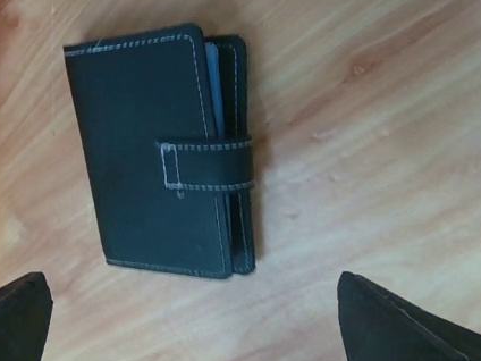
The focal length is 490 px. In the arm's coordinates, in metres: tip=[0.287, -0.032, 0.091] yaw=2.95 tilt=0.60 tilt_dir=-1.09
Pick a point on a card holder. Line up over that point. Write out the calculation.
Card holder: at (157, 82)
Going straight down, the gripper lands at: (243, 207)
Error right in the picture ≈ -0.033 m
Error up in the picture ≈ 0.051 m
Picture right, in the arm's axes = (cos(yaw), sin(yaw)) = (cos(2.95), sin(2.95)) = (-0.982, 0.190)
Picture up, in the arm's axes = (-sin(yaw), cos(yaw)) = (-0.190, -0.982)
Move = error right × picture right + error up × picture up = -0.033 × (-0.982, 0.190) + 0.051 × (-0.190, -0.982) = (0.023, -0.056) m
Goal = tip + move = (0.287, -0.032) + (0.023, -0.056) = (0.310, -0.088) m
Length of the move = √(0.023² + (-0.056)²) = 0.061 m
Lined up already (within 0.02 m)? 0.061 ≥ 0.02, so no
